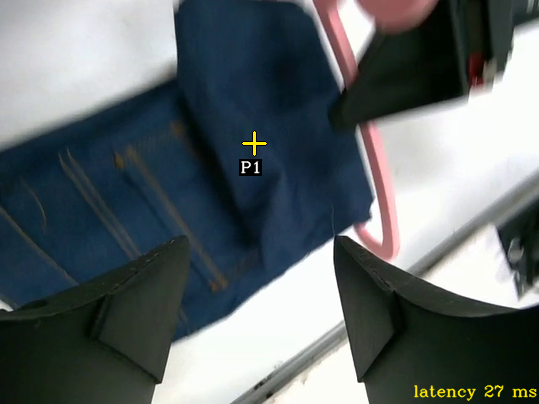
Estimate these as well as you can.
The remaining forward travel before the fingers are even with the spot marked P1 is 5 inches.
